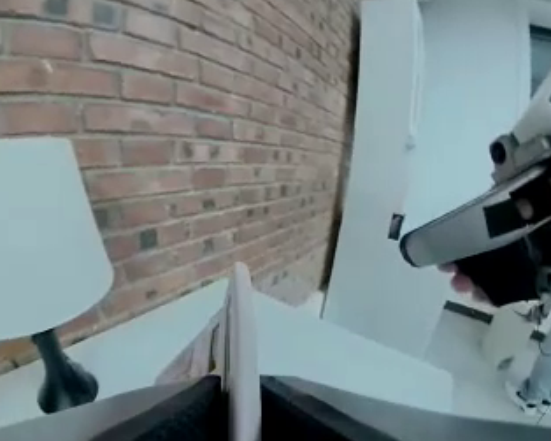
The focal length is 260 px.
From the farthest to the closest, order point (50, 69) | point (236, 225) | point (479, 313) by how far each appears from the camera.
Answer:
point (479, 313) → point (236, 225) → point (50, 69)

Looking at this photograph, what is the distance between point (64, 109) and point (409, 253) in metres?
0.475

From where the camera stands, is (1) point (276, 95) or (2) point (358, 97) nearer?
(1) point (276, 95)

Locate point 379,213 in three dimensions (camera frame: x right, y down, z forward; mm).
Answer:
(511, -39, 1282)

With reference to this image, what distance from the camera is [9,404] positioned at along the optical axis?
0.717 feet

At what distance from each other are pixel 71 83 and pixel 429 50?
2.492m

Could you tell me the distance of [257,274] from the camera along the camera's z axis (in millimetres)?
906

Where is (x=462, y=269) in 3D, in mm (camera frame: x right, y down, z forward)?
(146, 35, 187)

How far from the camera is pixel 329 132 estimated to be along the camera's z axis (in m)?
1.182

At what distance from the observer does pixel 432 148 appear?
6.484ft

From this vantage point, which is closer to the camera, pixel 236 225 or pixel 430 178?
pixel 236 225

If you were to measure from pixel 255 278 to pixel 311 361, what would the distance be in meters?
0.463

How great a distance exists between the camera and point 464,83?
5.916 feet

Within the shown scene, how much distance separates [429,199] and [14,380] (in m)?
2.468

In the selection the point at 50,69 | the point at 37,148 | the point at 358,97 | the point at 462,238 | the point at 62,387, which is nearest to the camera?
the point at 462,238

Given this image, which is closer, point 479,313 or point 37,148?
point 37,148

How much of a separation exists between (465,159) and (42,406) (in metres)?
2.561

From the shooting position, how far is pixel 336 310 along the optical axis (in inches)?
58.38

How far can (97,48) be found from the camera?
335 millimetres

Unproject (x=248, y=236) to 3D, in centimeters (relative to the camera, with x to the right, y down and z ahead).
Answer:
(-8.3, 4.8, 81.0)

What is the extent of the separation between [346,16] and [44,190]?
1472 millimetres

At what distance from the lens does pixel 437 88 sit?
1.895m

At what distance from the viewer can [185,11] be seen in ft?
1.493
